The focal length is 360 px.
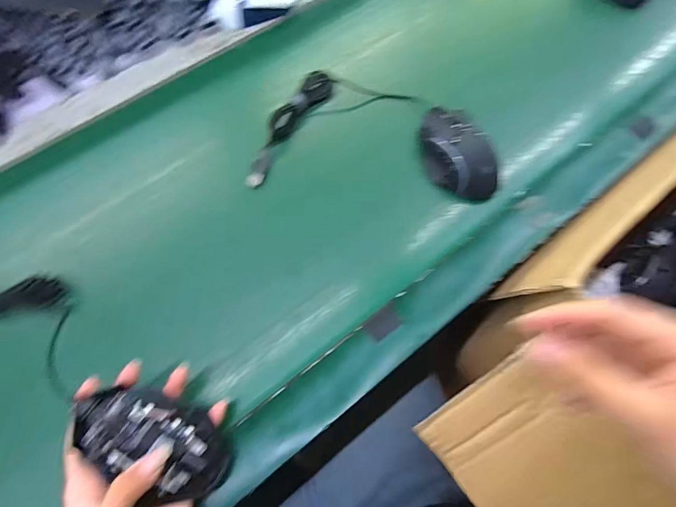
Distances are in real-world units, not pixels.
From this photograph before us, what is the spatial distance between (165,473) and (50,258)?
0.257 metres

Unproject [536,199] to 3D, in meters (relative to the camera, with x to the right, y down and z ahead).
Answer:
(0.217, -0.059, 0.397)

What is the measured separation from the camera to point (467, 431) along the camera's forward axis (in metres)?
0.338

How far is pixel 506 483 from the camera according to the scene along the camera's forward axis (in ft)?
1.085

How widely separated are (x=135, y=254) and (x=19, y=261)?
4.23 inches

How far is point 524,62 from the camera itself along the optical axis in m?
0.899

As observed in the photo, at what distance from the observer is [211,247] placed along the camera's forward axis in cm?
47.6

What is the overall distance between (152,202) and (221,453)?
0.925 feet

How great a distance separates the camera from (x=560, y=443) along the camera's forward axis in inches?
11.84

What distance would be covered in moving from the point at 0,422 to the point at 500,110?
1131 mm

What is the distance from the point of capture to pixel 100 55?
472 millimetres

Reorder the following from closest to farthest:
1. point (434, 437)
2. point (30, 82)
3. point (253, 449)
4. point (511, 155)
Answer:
point (253, 449), point (434, 437), point (30, 82), point (511, 155)

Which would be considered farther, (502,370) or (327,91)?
(327,91)

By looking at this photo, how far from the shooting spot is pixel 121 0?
484 mm

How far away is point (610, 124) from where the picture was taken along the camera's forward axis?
0.453m

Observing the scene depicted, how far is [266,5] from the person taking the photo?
48.8 cm

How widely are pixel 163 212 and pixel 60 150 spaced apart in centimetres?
14.0

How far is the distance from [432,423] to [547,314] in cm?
18.5

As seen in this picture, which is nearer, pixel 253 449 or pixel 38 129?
pixel 253 449

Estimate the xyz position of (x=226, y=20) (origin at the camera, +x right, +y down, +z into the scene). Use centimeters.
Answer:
(-15.3, -31.8, 49.7)

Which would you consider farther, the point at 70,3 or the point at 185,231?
the point at 70,3

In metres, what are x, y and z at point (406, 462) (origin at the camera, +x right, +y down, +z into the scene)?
(0.085, 0.261, 0.453)

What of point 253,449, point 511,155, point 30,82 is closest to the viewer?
point 253,449
